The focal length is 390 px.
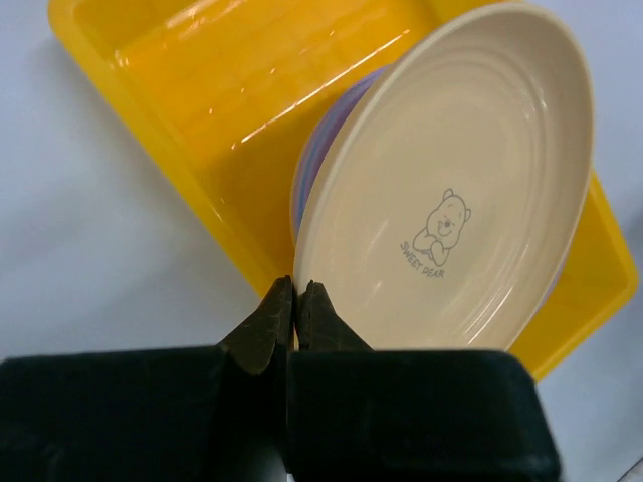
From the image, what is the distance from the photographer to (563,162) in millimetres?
211

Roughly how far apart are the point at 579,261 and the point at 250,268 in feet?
0.930

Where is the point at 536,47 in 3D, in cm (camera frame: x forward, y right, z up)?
(16.5, 8.9, 8.2)

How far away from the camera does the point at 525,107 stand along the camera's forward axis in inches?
7.44

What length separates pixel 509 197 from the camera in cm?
21.1

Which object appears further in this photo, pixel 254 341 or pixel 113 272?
pixel 113 272

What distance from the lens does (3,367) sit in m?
0.034

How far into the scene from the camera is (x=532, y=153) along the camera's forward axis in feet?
0.673

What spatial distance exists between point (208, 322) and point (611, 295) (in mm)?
319

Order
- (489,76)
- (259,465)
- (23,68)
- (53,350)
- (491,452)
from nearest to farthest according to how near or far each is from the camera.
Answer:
1. (491,452)
2. (259,465)
3. (489,76)
4. (23,68)
5. (53,350)

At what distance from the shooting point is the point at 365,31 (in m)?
0.286

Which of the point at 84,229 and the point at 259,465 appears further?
the point at 84,229

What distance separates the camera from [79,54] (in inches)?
7.68

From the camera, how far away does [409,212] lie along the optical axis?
0.584ft

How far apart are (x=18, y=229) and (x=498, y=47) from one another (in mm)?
287

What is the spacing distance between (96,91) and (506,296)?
0.922 feet

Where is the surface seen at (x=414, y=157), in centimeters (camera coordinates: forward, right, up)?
(16.9, 3.8, 3.6)

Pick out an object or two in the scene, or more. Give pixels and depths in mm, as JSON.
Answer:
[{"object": "yellow bin", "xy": [201, 90], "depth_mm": 261}, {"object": "tan plate", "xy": [452, 191], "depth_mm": 188}]
